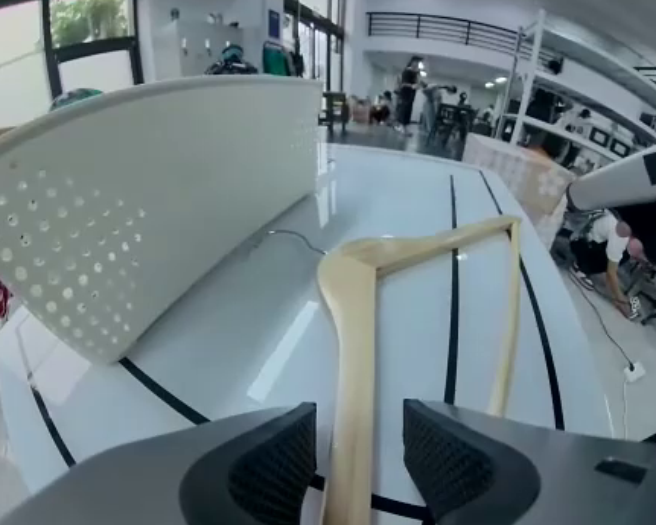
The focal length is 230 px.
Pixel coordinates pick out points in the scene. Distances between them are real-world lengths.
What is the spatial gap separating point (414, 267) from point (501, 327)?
87 mm

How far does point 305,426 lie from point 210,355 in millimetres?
84

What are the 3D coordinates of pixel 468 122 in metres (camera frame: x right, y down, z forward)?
(2.216, -2.394, 3.130)

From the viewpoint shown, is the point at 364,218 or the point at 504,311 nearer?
the point at 504,311

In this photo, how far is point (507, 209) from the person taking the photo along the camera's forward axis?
30.7 centimetres

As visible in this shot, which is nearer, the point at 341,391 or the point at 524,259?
the point at 341,391

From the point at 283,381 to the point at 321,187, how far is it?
0.953 ft

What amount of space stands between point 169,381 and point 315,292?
0.11 m

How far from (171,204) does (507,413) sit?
240 millimetres

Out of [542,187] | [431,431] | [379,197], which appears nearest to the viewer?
[431,431]

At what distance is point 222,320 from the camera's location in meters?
0.15

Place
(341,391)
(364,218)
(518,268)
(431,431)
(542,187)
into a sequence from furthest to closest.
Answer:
1. (542,187)
2. (364,218)
3. (518,268)
4. (341,391)
5. (431,431)

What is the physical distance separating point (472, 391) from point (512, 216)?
272 millimetres

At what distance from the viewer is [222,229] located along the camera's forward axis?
0.19 meters

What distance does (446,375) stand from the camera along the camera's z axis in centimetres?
11.3

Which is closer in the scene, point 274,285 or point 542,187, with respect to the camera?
point 274,285

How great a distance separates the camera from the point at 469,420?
59 mm

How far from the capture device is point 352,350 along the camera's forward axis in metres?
0.13

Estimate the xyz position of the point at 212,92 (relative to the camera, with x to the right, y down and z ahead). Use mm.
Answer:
(-81, -117, 136)

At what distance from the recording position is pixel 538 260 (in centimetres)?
19.8

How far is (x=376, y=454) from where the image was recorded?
8.0 cm

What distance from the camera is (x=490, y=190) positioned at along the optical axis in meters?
0.37

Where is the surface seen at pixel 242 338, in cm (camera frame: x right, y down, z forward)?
(-5.6, 4.8, 14.1)
